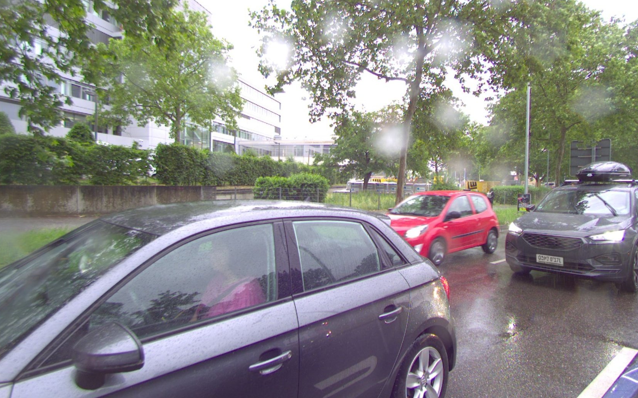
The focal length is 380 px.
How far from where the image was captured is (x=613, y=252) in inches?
215

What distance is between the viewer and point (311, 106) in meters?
14.0

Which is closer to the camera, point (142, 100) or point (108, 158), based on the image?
point (108, 158)

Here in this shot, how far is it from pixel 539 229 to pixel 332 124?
10.4 meters

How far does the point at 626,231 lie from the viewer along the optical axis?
557 cm

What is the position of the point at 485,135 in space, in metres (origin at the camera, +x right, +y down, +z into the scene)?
(11.39, -4.17, 25.72)

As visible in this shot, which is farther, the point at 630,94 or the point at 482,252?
the point at 630,94

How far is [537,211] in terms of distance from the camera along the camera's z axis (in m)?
6.91

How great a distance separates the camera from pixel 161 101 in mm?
30755

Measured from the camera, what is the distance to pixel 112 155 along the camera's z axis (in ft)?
52.5

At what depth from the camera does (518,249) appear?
21.1 feet

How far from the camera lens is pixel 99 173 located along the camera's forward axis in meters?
16.0

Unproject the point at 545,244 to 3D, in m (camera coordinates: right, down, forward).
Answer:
(3.60, 0.69, 6.01)

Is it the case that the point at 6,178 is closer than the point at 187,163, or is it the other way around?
the point at 6,178

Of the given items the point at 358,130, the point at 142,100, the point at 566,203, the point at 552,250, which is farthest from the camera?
the point at 358,130

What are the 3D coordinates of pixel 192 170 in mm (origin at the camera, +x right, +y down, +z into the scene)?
(-6180, -1335, 18799)

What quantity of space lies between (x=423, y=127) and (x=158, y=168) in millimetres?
11733

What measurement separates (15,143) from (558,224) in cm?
1689

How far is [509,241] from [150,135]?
2107 inches

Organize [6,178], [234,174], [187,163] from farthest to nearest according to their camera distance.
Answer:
1. [234,174]
2. [187,163]
3. [6,178]

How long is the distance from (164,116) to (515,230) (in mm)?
34556

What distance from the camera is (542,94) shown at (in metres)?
22.5

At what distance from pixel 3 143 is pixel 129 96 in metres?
17.1
